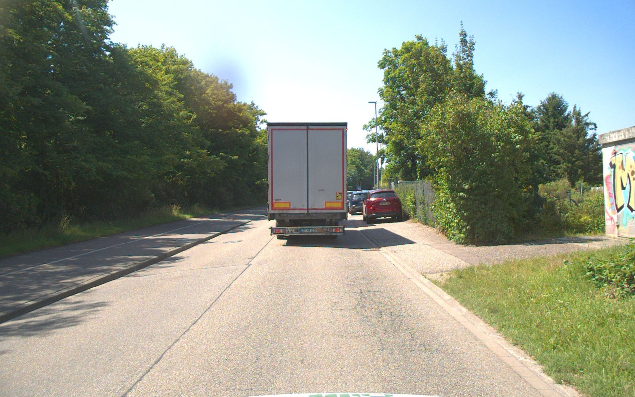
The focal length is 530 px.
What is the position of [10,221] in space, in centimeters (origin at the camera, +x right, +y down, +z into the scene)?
(-1232, 98, 2106)

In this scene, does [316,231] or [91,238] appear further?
[91,238]

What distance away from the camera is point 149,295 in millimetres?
8968

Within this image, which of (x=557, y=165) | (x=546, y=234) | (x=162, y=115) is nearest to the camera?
(x=546, y=234)

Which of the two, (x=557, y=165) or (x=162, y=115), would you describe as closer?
(x=162, y=115)

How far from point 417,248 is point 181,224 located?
19634mm

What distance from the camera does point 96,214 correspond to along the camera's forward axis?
28.2 m

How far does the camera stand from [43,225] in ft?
76.5

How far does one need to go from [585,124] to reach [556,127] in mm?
8743

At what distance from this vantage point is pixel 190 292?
9.03m

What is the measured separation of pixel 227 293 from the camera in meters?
8.49

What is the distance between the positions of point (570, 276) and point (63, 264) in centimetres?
1205

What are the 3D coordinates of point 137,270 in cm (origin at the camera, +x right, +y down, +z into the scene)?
(-466, 180, 1342)

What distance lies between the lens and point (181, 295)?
8.70 m

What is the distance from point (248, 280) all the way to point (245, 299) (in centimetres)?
166

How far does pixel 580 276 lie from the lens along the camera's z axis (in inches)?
300

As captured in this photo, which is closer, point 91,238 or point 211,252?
point 211,252

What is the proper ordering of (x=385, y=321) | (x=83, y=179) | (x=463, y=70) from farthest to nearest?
(x=83, y=179) → (x=463, y=70) → (x=385, y=321)

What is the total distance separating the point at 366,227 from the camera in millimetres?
25279

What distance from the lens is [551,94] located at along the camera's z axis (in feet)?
237

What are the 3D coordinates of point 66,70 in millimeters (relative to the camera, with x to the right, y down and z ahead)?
(-12630, -5884, 26385)

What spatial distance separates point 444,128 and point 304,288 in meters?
7.89

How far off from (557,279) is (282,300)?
4.03m
